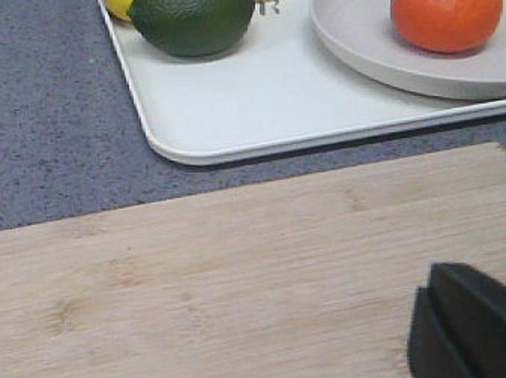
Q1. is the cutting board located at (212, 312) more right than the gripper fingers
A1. yes

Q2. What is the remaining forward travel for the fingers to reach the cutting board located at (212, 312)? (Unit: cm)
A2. In the pointing direction, the distance still to close between the jaws and the cutting board located at (212, 312) is 17.0 cm.

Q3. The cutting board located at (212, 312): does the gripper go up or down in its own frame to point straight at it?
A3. In the gripper's own frame, the vertical direction toward the cutting board located at (212, 312) is down.

